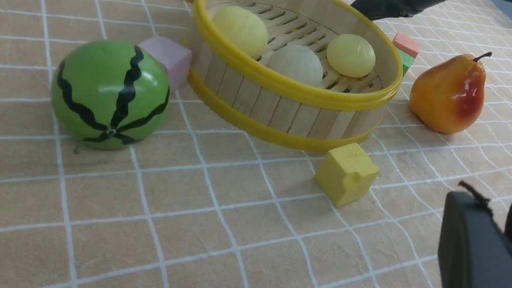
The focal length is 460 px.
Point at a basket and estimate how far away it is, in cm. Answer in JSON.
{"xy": [307, 118], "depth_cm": 39.8}
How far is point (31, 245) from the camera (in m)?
0.26
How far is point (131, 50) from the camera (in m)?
0.31
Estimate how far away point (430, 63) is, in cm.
69.6
